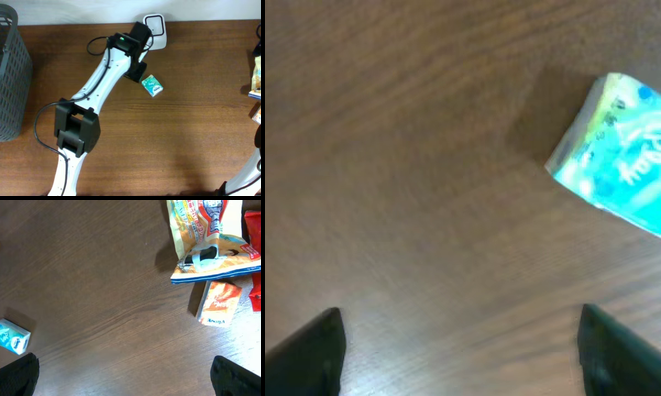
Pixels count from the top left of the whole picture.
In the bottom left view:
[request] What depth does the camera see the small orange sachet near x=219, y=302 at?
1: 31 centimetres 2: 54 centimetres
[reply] 1
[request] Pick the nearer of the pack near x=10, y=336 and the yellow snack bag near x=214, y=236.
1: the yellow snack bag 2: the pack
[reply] 1
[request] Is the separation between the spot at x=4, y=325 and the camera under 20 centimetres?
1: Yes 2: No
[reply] 2
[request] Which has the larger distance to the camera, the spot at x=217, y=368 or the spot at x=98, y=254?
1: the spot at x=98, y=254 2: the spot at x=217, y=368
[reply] 1
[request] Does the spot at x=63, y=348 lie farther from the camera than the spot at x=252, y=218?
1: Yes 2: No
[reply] 1
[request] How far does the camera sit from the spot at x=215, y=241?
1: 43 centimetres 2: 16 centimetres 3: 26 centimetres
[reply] 3
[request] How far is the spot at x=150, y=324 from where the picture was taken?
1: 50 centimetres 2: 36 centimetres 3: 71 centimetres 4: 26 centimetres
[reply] 2
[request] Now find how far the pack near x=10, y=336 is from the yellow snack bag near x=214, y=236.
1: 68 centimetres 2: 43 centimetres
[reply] 2
